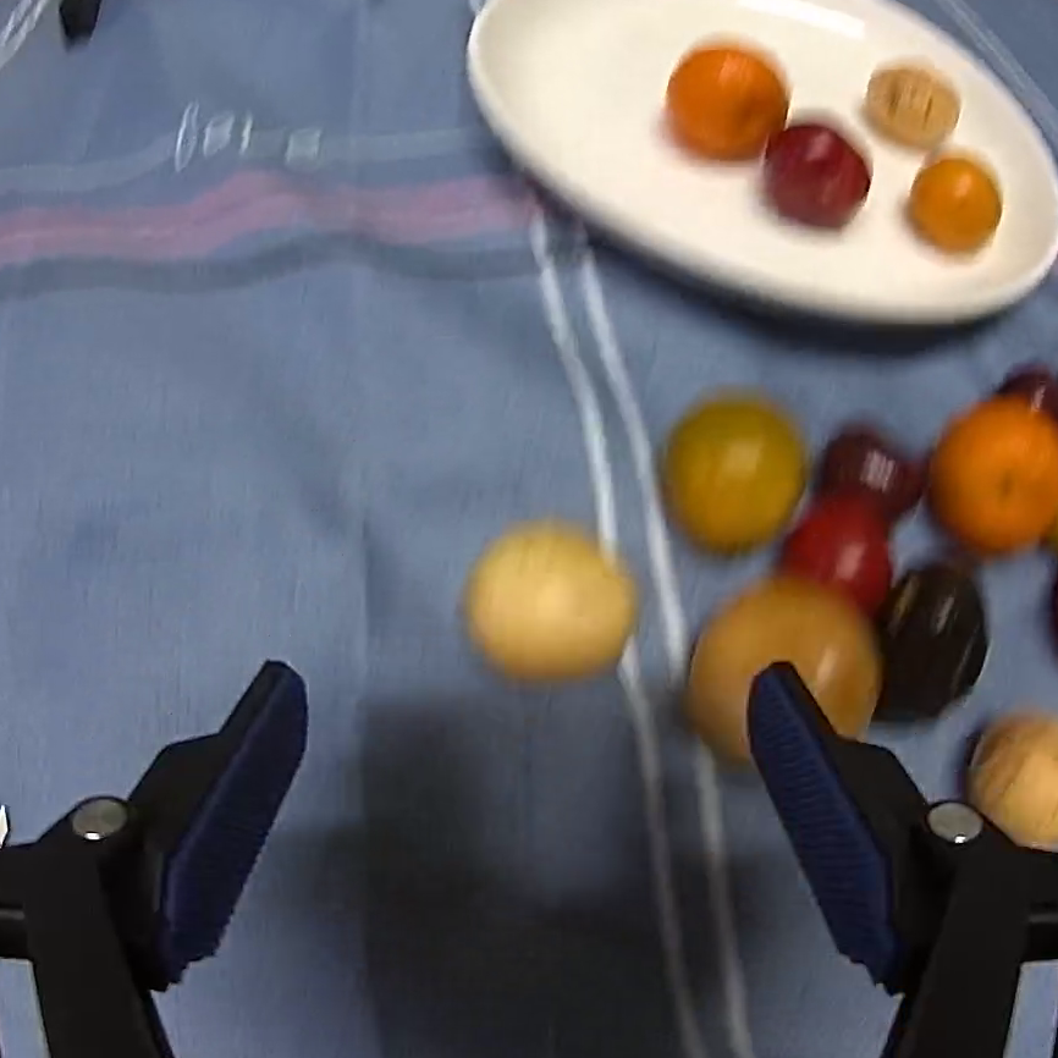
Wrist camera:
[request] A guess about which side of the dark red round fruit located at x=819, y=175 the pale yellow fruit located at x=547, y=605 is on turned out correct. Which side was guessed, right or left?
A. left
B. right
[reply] A.
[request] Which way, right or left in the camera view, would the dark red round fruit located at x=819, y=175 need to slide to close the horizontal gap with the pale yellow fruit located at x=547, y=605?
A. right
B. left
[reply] B.
